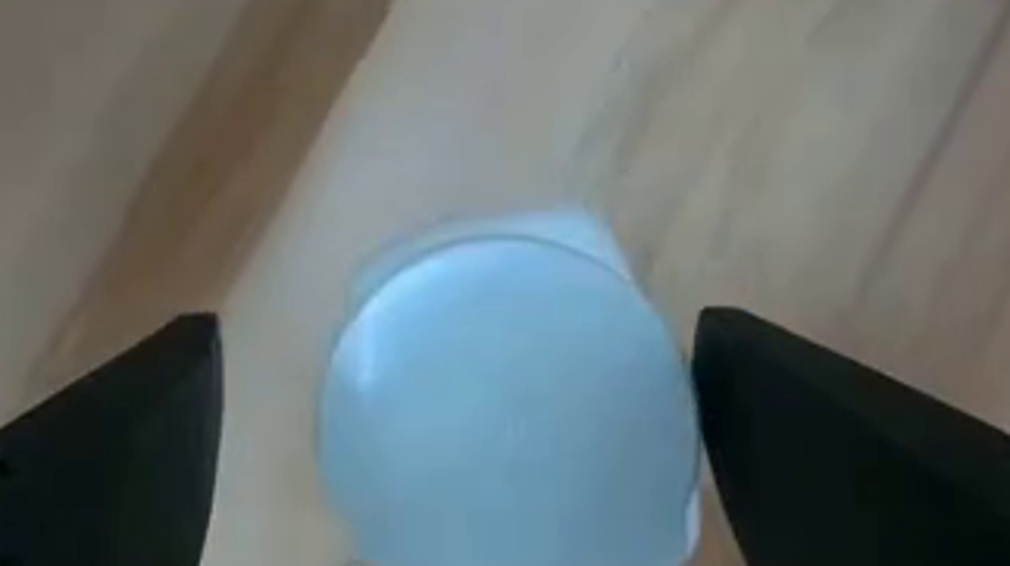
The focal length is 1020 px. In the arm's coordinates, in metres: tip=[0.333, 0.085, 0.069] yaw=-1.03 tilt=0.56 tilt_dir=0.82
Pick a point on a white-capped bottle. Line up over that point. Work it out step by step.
White-capped bottle: pixel (508, 429)
Spot straight below the gripper: (456, 359)
Error right in the image ≈ 0.005 m
Error up in the image ≈ -0.008 m
Image right, in the arm's axes = (cos(yaw), sin(yaw)) = (cos(-1.03), sin(-1.03)) = (0.515, -0.857)
Image up, in the arm's axes = (-sin(yaw), cos(yaw)) = (0.857, 0.515)
Move = error right × image right + error up × image up = 0.005 × (0.515, -0.857) + (-0.008) × (0.857, 0.515) = (-0.004, -0.008) m
Goal = tip + move = (0.333, 0.085) + (-0.004, -0.008) = (0.329, 0.077) m
Length of the move = √((-0.004)² + (-0.008)²) = 0.009 m
Already lined up (within 0.02 m)? 0.009 < 0.02, so yes
